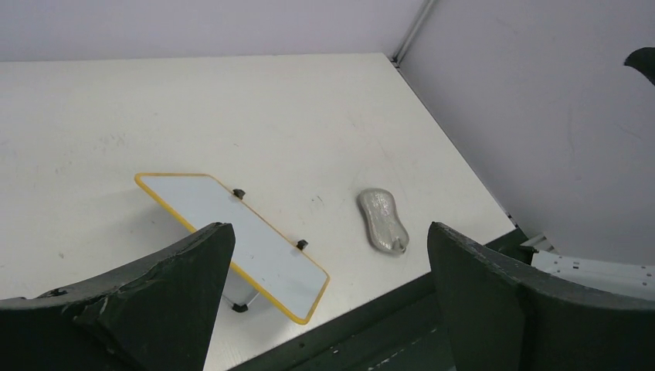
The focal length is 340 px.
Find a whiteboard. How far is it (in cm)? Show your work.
Position in the image: (271, 264)
Endpoints: (166, 174), (317, 302)
Span in the image = √((317 - 166)² + (302 - 174)²) = 198 px
Actual span ≈ 29.4 cm
Depth = focal length × actual span / span in the image = 340 × 29.4 / 198 = 50.5 cm
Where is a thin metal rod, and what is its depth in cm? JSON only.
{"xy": [403, 49], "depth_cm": 106.9}
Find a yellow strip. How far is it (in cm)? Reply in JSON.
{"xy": [301, 321], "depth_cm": 40.6}
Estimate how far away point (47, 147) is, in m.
0.571
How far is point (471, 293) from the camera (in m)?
0.102
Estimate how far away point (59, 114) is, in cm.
60.8
